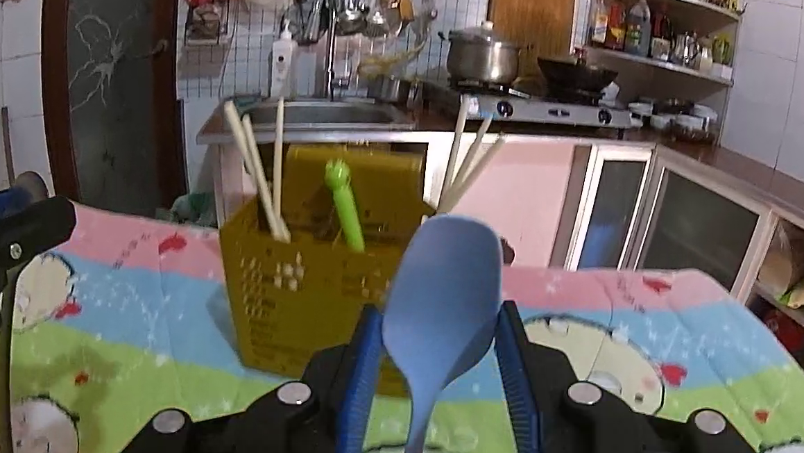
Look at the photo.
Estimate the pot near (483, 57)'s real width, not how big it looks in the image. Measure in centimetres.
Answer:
23.1 cm.
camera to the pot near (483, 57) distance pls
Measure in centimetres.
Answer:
131.5 cm.
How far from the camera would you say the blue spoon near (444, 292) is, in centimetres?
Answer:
12.1 cm.
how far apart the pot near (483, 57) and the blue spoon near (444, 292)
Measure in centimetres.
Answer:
129.8 cm.
